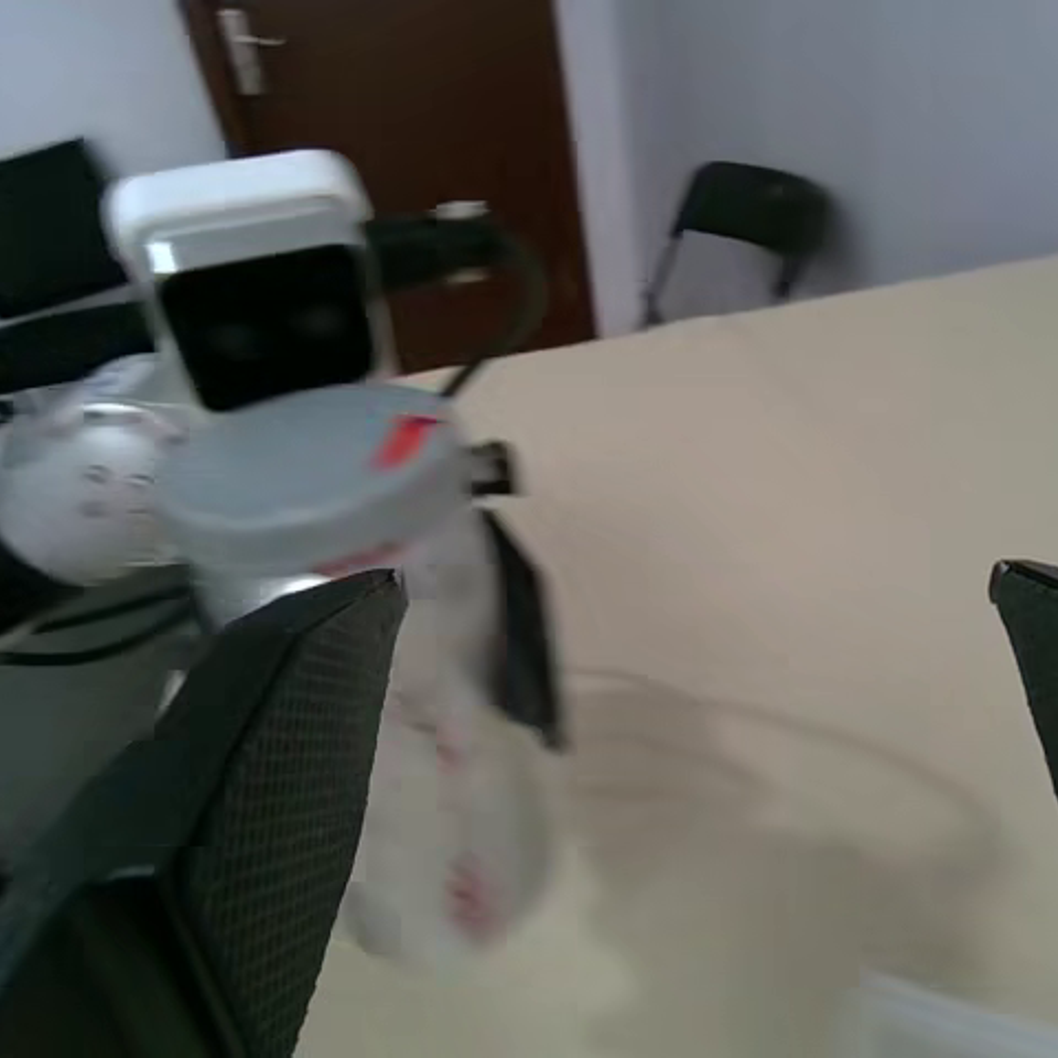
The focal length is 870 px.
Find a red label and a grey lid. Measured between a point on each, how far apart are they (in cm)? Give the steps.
Red label: pixel (406, 439), depth ≈ 15.8 cm
Grey lid: pixel (331, 472), depth ≈ 14.7 cm
Difference in the image plane ≈ 1.2 cm
Depth difference = 15.8 - 14.7 = 1.1 cm
Distance = √(difference in the image plane² + depth difference²) = √(1.2² + 1.1²) = 1.6 cm
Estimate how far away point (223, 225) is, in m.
0.155
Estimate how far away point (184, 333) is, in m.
0.162
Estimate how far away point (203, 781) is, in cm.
6.0
